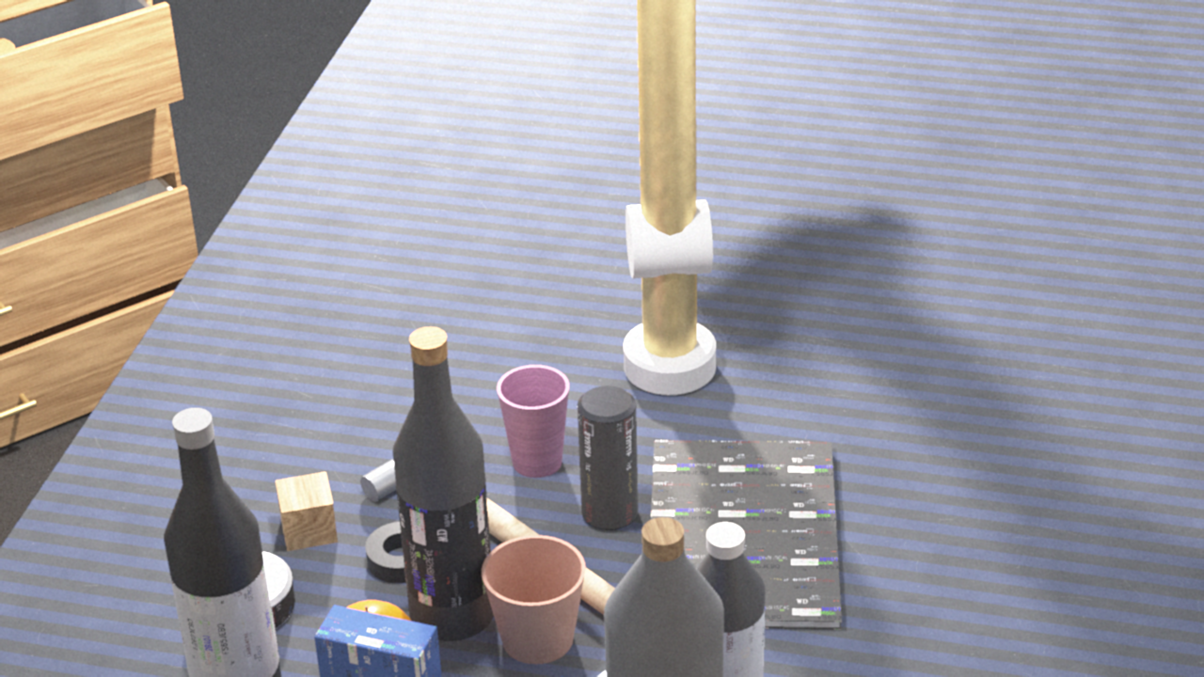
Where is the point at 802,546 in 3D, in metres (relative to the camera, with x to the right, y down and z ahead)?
(0.182, 0.189, 2.029)

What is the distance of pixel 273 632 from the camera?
6.103ft

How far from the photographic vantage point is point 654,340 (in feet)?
7.276

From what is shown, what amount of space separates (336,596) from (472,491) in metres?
0.213

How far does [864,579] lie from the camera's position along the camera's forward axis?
2.007 meters

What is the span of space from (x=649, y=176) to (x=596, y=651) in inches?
18.02

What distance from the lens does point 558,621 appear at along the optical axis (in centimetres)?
189.7

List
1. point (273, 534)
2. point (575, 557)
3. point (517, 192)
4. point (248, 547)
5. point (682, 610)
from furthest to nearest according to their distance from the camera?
point (517, 192) → point (273, 534) → point (575, 557) → point (248, 547) → point (682, 610)

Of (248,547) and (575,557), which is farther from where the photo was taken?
(575,557)

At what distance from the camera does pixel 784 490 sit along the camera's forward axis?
2094 mm

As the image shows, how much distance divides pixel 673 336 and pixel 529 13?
2.676ft

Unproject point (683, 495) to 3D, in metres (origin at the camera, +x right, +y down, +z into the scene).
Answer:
(0.076, 0.147, 2.091)

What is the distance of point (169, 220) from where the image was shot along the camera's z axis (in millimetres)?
3515

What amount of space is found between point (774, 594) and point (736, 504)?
126 millimetres

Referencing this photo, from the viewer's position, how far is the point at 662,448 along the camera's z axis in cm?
214.8

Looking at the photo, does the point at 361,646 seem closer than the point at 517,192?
Yes

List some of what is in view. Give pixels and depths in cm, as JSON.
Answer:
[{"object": "cube", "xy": [307, 511], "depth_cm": 203.5}, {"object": "bottle", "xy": [217, 565], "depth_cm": 177.0}]

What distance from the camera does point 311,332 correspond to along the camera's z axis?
2334 millimetres
